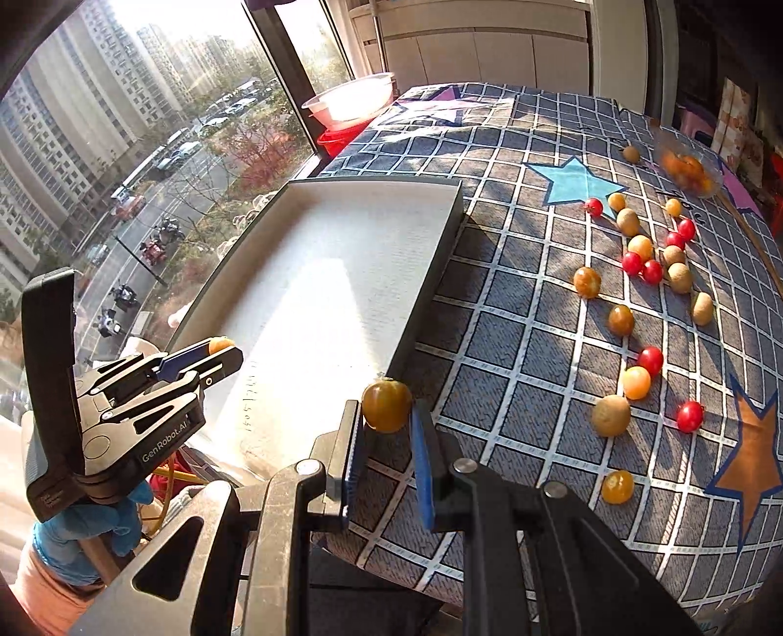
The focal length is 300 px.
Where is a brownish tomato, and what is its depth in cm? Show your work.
Pixel: (386, 406)
Edges: (379, 432), (392, 379)
Apparent span = sqrt((392 - 379)^2 + (432 - 379)^2) = 55 px
True span ≈ 2.1 cm
Distance = focal length * true span / apparent span = 300 * 2.1 / 55 = 11.5 cm
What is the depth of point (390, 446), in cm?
18.0
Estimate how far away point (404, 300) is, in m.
0.228
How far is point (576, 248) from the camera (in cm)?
21.6
